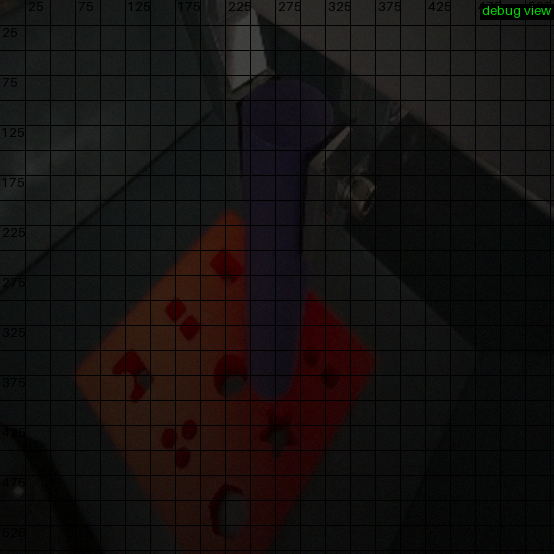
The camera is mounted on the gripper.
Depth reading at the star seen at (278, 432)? The camera is 0.371 metres from the star seen at (278, 432).
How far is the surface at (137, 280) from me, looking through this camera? Maybe 0.452 metres.
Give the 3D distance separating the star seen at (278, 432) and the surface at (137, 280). My estimate is 0.239 metres.
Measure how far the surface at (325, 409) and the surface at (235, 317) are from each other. It comes to 0.124 metres.
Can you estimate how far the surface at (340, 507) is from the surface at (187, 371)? Looks like 0.194 metres.
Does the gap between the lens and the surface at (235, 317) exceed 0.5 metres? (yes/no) No
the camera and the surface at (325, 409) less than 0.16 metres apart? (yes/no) No
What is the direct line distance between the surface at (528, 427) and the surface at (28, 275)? roughly 0.601 metres
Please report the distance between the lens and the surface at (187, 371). Close to 0.355 metres.
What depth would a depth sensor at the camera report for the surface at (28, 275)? 0.449 metres or so.
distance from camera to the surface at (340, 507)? Close to 0.353 metres.
